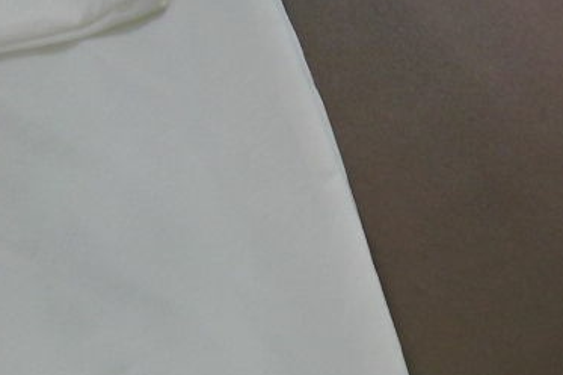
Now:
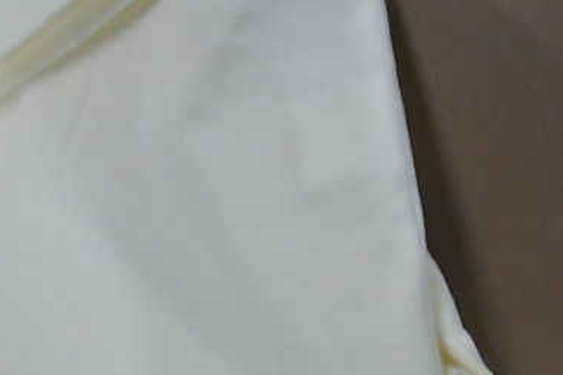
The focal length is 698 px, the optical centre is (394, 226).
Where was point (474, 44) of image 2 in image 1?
out of view
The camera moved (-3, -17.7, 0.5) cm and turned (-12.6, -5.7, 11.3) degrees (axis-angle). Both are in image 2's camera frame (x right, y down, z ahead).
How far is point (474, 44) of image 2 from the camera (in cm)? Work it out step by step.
In image 1: out of view, so can't triangulate
Depth by eye ~ 22.8 cm
